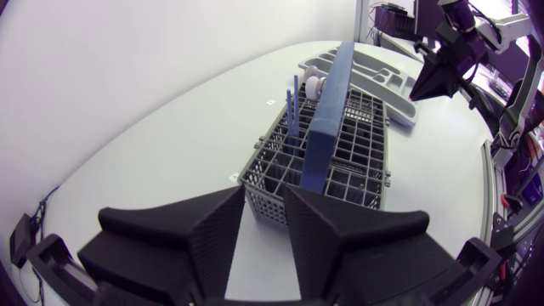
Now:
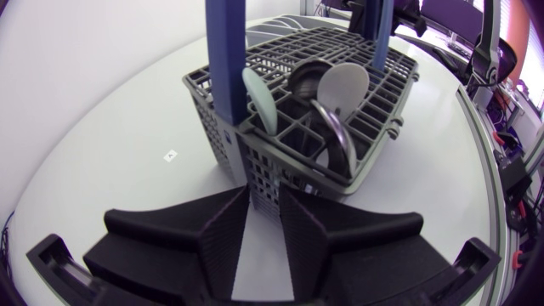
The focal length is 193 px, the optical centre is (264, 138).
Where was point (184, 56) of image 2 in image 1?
[245, 76]
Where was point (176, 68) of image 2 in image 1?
[238, 88]
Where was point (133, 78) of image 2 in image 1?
[196, 89]
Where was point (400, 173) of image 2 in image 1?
hidden
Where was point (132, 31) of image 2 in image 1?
[197, 44]
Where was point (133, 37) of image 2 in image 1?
[197, 51]
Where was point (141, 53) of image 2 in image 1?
[204, 66]
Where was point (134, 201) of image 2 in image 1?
hidden
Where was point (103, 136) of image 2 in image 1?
[169, 143]
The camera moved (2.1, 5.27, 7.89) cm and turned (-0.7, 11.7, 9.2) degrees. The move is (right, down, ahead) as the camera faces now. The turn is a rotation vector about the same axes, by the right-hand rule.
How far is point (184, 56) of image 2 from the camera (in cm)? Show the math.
Same point in image 1: (245, 76)
Lens distortion: too large to triangulate
Depth ≈ 50.3 cm
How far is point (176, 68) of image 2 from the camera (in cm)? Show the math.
Same point in image 1: (238, 88)
Lens distortion: too large to triangulate
Depth ≈ 44.6 cm
